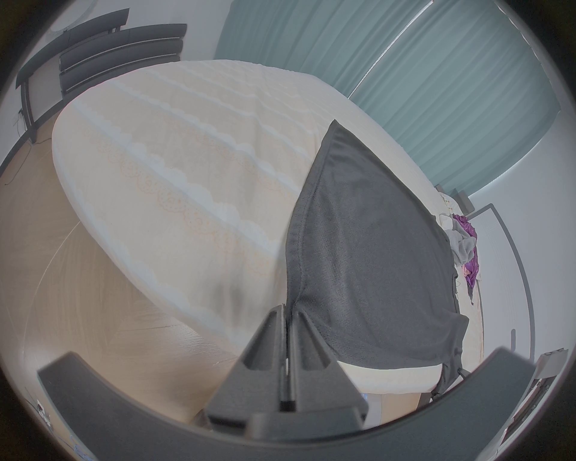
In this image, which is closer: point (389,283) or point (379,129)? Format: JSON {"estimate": "point (389,283)"}
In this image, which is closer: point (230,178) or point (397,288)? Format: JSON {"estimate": "point (230,178)"}
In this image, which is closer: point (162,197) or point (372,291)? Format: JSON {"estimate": "point (162,197)"}
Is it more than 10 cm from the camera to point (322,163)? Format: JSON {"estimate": true}
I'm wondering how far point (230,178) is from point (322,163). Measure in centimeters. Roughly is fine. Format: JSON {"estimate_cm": 13}
